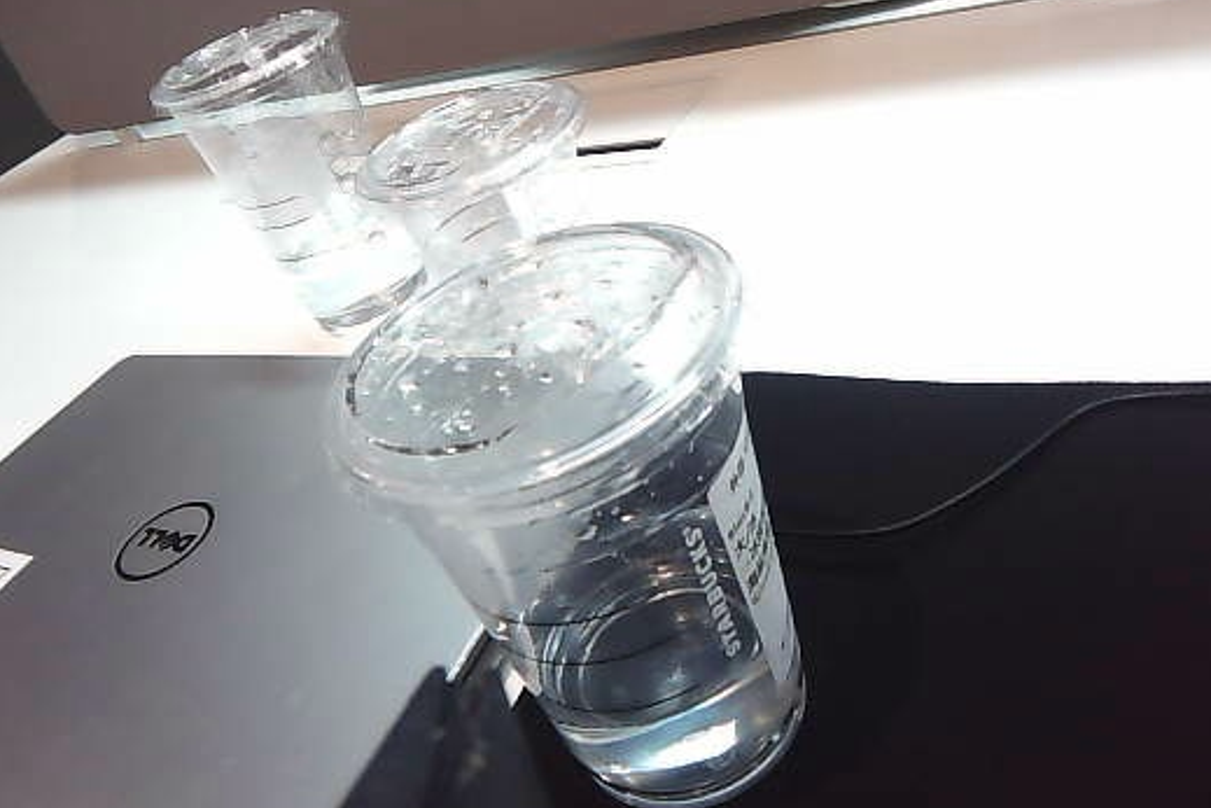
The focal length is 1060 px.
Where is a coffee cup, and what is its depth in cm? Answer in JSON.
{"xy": [579, 493], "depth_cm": 19.6}
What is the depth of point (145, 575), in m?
0.393
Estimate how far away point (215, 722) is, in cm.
31.5
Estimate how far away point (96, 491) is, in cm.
46.0
